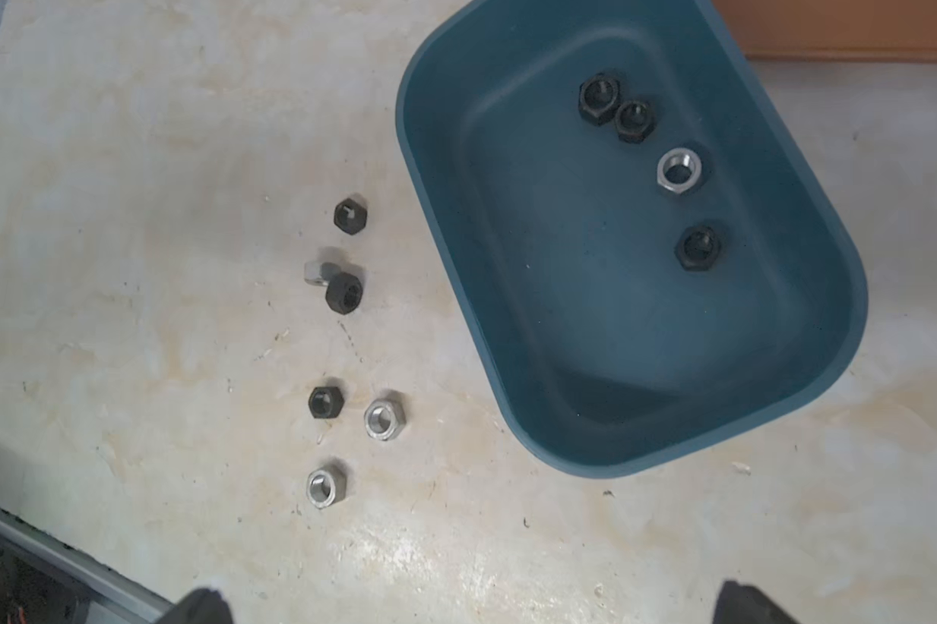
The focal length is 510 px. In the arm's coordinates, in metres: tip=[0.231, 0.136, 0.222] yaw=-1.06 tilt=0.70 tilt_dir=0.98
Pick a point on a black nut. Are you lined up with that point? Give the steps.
Black nut: pixel (599, 97)
Spot straight below the gripper: (594, 474)
Gap right in the picture ≈ 0.001 m
Gap up in the picture ≈ 0.198 m
Picture right, in the arm's axes = (cos(yaw), sin(yaw)) = (cos(-1.06), sin(-1.06)) = (0.489, -0.872)
Picture up, in the arm's axes = (-sin(yaw), cos(yaw)) = (0.872, 0.489)
Move = gap right × picture right + gap up × picture up = 0.001 × (0.489, -0.872) + 0.198 × (0.872, 0.489) = (0.173, 0.096) m
New position = tip + move = (0.231, 0.136) + (0.173, 0.096) = (0.404, 0.232) m
Length of the move = √(0.173² + 0.096²) = 0.198 m
Lined up (within 0.02 m)? 0.198 ≥ 0.02, so no
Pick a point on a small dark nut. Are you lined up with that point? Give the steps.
Small dark nut: pixel (325, 401)
Spot straight below the gripper: (594, 474)
Gap right in the picture ≈ -0.195 m
Gap up in the picture ≈ 0.027 m
Picture right, in the arm's axes = (cos(yaw), sin(yaw)) = (cos(-1.06), sin(-1.06)) = (0.489, -0.872)
Picture up, in the arm's axes = (-sin(yaw), cos(yaw)) = (0.872, 0.489)
Move = gap right × picture right + gap up × picture up = -0.195 × (0.489, -0.872) + 0.027 × (0.872, 0.489) = (-0.072, 0.183) m
New position = tip + move = (0.231, 0.136) + (-0.072, 0.183) = (0.159, 0.319) m
Length of the move = √((-0.072)² + 0.183²) = 0.197 m
Lined up (within 0.02 m)? 0.197 ≥ 0.02, so no
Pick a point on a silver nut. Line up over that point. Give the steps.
Silver nut: pixel (386, 414)
Spot straight below the gripper: (594, 474)
Gap right in the picture ≈ -0.146 m
Gap up in the picture ≈ 0.020 m
Picture right, in the arm's axes = (cos(yaw), sin(yaw)) = (cos(-1.06), sin(-1.06)) = (0.489, -0.872)
Picture up, in the arm's axes = (-sin(yaw), cos(yaw)) = (0.872, 0.489)
Move = gap right × picture right + gap up × picture up = -0.146 × (0.489, -0.872) + 0.020 × (0.872, 0.489) = (-0.054, 0.137) m
New position = tip + move = (0.231, 0.136) + (-0.054, 0.137) = (0.177, 0.273) m
Length of the move = √((-0.054)² + 0.137²) = 0.147 m
Already lined up (within 0.02 m)? 0.147 ≥ 0.02, so no
